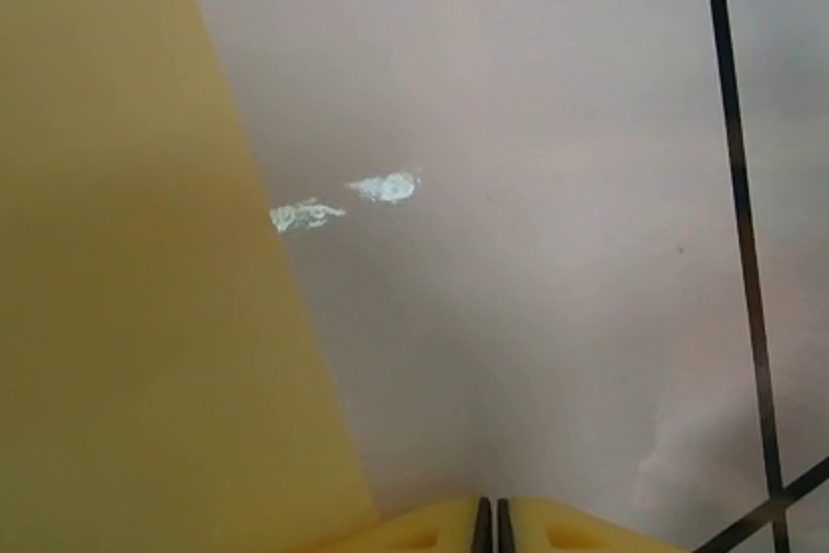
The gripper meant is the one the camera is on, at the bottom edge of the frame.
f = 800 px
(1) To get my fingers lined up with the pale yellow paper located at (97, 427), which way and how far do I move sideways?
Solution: Looks like 36 millimeters left.
